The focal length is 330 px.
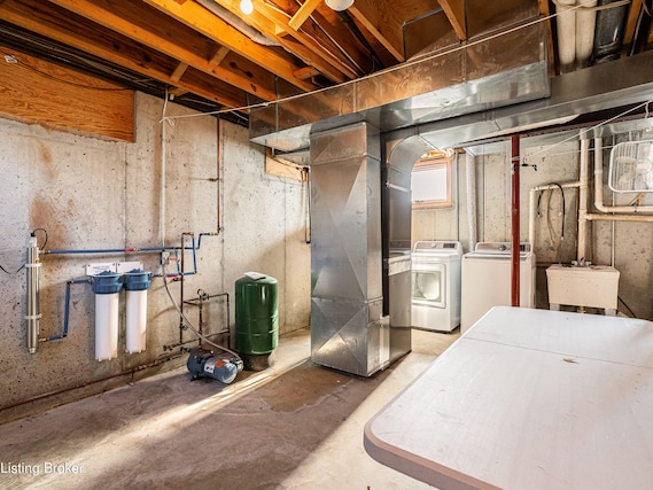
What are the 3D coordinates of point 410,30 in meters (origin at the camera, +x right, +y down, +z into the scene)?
(0.62, -1.60, 2.45)

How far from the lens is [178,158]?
10.5 feet

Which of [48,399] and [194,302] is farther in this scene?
[194,302]

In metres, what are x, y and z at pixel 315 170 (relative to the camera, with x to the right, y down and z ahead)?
(-0.12, -0.74, 3.24)

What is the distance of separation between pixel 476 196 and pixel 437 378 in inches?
164

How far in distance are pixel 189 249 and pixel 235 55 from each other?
73.0 inches

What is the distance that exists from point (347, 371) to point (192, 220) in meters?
2.14

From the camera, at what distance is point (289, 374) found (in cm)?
307

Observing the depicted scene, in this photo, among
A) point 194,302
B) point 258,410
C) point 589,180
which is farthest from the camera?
point 589,180

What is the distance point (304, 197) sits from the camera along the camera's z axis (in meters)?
4.68

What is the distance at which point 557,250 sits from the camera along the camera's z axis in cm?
417

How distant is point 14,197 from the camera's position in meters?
2.29

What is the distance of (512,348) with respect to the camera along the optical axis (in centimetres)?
142

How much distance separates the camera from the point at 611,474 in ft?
2.17

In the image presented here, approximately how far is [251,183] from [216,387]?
7.39ft

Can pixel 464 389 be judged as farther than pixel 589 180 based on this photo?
No

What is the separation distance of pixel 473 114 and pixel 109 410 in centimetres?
380

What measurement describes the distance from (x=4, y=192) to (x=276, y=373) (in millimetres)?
2527

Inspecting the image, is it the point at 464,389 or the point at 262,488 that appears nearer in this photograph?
the point at 464,389

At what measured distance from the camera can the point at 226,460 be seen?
1.88m

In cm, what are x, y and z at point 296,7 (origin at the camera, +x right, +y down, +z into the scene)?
(-19, -149, 204)

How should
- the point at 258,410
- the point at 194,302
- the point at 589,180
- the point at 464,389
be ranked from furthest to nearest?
1. the point at 589,180
2. the point at 194,302
3. the point at 258,410
4. the point at 464,389

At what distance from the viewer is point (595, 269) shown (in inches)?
144
